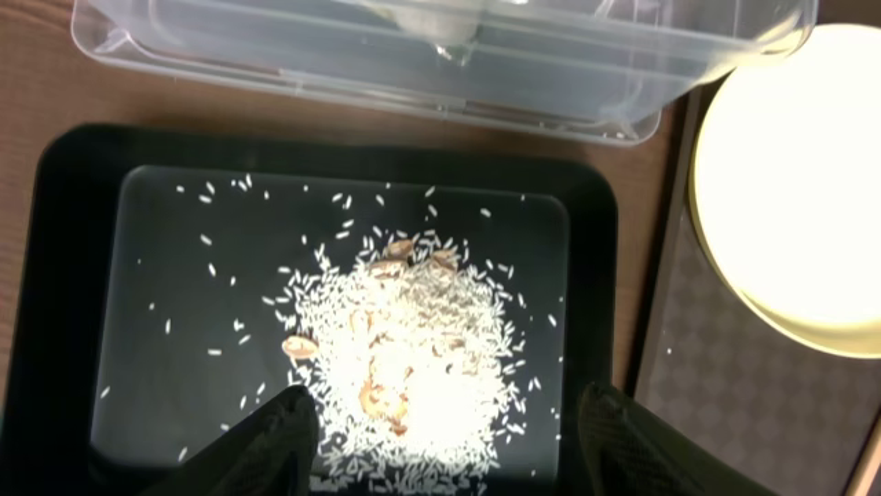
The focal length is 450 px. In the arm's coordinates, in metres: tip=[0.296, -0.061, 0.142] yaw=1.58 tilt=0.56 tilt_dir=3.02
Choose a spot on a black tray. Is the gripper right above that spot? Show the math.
Black tray: at (50, 460)
Where the gripper would land: (418, 338)
Offset right in the image ≈ -0.175 m
Offset up in the image ≈ -0.057 m
Image right, in the arm's axes = (cos(yaw), sin(yaw)) = (cos(1.58), sin(1.58)) = (-0.009, 1.000)
Image up, in the arm's axes = (-sin(yaw), cos(yaw)) = (-1.000, -0.009)
Move = offset right × image right + offset up × image up = -0.175 × (-0.009, 1.000) + (-0.057) × (-1.000, -0.009) = (0.059, -0.174) m
Target = tip + move = (0.296, -0.061) + (0.059, -0.174) = (0.355, -0.235) m
Length of the move = √(0.059² + (-0.174)²) = 0.184 m
Lined up (within 0.02 m)? 0.184 ≥ 0.02, so no
